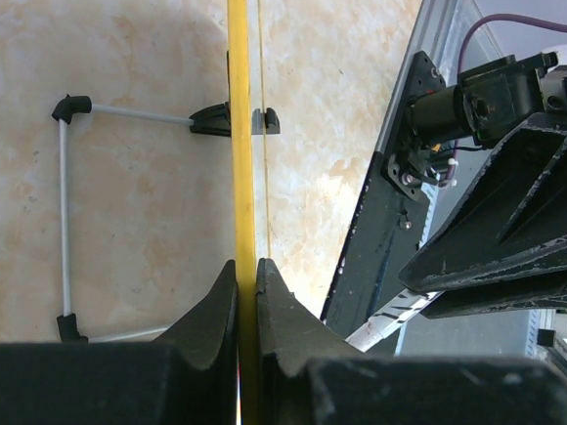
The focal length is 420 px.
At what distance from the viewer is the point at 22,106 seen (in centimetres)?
24.0

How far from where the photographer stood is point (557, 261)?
0.481 ft

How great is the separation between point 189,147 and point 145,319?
0.131m

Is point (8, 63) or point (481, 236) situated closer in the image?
point (481, 236)

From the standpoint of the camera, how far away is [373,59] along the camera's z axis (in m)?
0.504

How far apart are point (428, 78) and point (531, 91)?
166mm

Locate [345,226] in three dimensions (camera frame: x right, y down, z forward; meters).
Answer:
(0.062, 0.014, 0.441)

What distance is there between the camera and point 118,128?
28.1 centimetres

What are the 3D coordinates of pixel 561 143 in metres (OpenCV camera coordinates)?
(0.101, -0.025, 0.161)

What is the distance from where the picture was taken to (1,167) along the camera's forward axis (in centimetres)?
22.9

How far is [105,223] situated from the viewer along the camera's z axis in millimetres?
269

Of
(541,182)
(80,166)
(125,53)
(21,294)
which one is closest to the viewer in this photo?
(541,182)

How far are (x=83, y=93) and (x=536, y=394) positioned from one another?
11.48 inches

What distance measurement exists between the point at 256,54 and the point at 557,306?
305mm

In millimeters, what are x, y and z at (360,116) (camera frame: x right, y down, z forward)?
(84, -106, 476)

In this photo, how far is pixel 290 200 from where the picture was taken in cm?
38.9

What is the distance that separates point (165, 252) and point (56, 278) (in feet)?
0.248

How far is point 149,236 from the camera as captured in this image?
28.9cm

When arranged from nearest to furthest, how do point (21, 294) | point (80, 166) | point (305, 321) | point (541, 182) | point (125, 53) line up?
point (305, 321)
point (541, 182)
point (21, 294)
point (80, 166)
point (125, 53)

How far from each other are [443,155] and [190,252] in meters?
0.398

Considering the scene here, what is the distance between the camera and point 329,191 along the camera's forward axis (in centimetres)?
42.9

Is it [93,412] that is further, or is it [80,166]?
[80,166]

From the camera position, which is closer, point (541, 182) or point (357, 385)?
point (357, 385)
